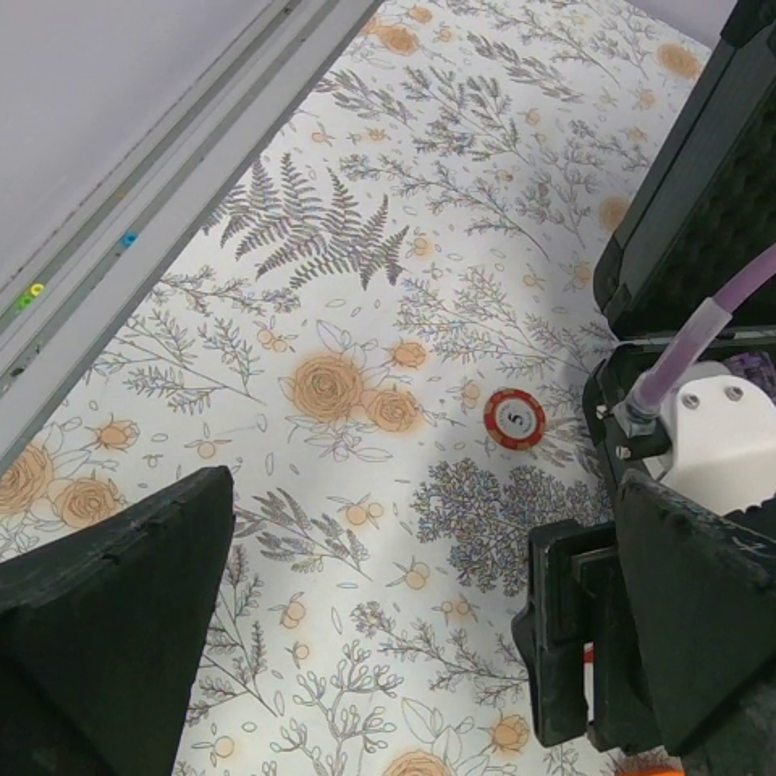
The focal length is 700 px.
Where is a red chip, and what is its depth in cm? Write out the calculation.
Position in the image: (514, 416)
Edge pixels: (485, 419), (545, 419)
Apparent size = 545 - 485 = 60 px
Real size ~ 3.9 cm
Distance = focal length * real size / apparent size = 700 * 3.9 / 60 = 45.5 cm
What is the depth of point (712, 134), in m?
0.31
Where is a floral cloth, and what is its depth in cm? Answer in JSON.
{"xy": [372, 295], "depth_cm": 44.3}
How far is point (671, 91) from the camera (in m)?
0.59
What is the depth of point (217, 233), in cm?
43.4
